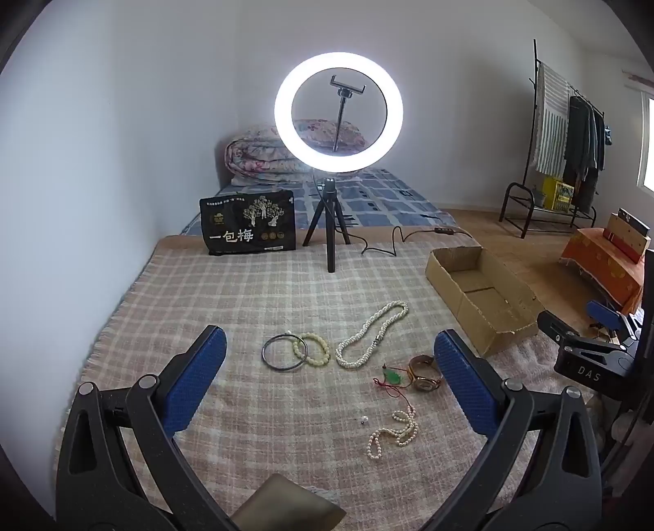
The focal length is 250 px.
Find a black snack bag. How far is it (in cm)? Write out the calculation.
Location: (247, 222)
Edge pixels: (245, 193), (250, 253)
Apparent size = √((250 - 245)² + (253 - 193)²) = 60 px
Real size ≈ 14.7 cm
Distance from the camera = focal length · real size / apparent size = 250 · 14.7 / 60 = 61.2 cm
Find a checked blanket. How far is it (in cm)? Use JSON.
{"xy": [254, 294], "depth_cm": 47.9}
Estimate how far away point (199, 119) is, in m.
0.838
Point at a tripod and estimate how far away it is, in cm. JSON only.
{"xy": [333, 213], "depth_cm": 55.9}
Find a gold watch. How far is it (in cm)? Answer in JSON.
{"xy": [425, 372], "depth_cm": 33.3}
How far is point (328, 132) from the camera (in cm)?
113.1
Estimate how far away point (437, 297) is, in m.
0.481
